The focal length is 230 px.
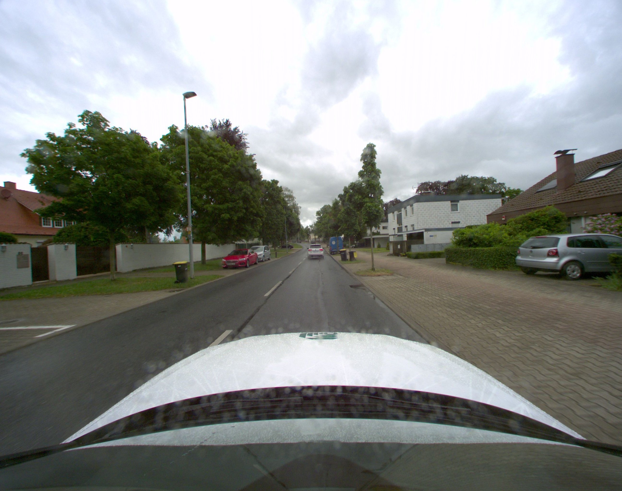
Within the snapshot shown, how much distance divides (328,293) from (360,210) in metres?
6.23

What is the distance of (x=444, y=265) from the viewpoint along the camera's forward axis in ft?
40.6

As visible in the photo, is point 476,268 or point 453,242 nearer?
point 476,268

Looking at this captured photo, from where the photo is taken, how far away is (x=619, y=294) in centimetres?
541

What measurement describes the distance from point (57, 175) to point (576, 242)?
18.1 meters

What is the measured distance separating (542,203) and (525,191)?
4779 millimetres

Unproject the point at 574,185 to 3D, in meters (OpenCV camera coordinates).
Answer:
(14.99, -3.33, 13.46)

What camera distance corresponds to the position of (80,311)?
580 cm

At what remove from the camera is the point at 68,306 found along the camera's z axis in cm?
633

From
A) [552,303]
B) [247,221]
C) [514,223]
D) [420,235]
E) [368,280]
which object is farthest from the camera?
[420,235]

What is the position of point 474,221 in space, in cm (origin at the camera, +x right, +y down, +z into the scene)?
(2076, -295, 3044)

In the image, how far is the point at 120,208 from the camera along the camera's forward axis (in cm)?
984

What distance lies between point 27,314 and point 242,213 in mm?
12256

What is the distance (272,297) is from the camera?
699 cm

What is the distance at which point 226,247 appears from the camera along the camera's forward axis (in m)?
35.0

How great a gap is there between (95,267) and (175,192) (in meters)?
9.15

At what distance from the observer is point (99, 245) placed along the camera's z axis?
665 inches

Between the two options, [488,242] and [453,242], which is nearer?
[488,242]

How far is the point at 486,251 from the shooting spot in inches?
395

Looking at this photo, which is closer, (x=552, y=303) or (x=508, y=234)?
(x=552, y=303)

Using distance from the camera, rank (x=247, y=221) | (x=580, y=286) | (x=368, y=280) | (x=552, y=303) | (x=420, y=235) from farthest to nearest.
1. (x=420, y=235)
2. (x=247, y=221)
3. (x=368, y=280)
4. (x=580, y=286)
5. (x=552, y=303)

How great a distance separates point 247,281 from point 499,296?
8.98m

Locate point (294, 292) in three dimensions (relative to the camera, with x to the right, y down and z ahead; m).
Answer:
(-0.69, 1.58, 7.76)
